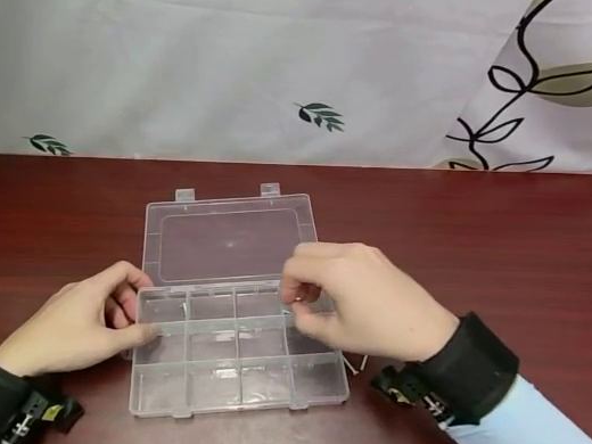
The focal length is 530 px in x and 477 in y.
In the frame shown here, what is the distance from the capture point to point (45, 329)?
17.38 inches

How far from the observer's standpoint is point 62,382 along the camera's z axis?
0.502 m

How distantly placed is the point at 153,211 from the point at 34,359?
240mm

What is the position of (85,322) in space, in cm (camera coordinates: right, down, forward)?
(-18.5, 9.7, 45.8)

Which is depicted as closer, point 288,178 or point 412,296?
point 412,296

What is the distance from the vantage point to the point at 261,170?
0.671m

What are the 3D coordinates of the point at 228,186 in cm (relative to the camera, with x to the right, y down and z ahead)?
(-8.5, -4.8, 64.5)

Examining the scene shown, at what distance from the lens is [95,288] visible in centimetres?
48.2

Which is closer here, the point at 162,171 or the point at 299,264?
the point at 299,264

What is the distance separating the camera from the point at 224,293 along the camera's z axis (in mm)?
552

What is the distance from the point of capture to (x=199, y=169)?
2.203ft

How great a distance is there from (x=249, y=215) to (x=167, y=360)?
19.9cm

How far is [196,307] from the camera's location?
0.551m

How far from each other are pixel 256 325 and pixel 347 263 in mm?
169

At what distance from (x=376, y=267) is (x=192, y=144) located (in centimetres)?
33.7

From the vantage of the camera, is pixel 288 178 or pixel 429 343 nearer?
pixel 429 343

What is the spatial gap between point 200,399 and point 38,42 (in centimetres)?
41.3

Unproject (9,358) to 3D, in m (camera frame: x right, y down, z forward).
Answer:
(-0.233, 0.123, 0.421)

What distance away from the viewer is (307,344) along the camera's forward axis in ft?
1.748

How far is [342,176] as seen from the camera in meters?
0.670

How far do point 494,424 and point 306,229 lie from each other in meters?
0.300
